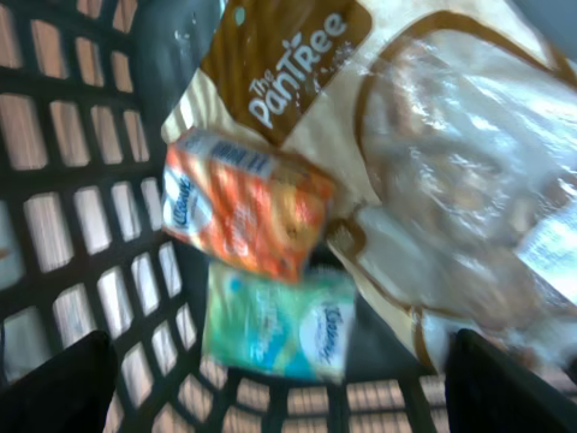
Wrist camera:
Question: Would you say point 286,316 or point 79,348 is farther from the camera?
Answer: Point 286,316.

Question: Please estimate how far point 286,316 lies from point 6,241. (Unit: inches)
Answer: About 4.9 inches.

Question: Give me the range from the camera to point 486,146. (Unit: inches)
Answer: About 6.3 inches.

